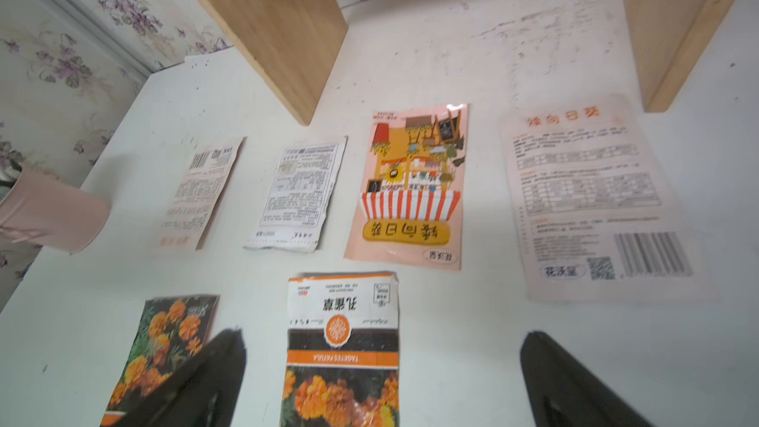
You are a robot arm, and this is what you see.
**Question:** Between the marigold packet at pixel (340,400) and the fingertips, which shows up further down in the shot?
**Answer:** The marigold packet at pixel (340,400)

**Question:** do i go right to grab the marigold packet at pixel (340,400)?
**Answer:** No

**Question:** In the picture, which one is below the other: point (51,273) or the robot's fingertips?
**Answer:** The robot's fingertips

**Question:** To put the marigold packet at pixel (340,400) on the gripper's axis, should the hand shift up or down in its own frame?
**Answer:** down

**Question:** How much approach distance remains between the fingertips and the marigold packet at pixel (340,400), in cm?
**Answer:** 7.5

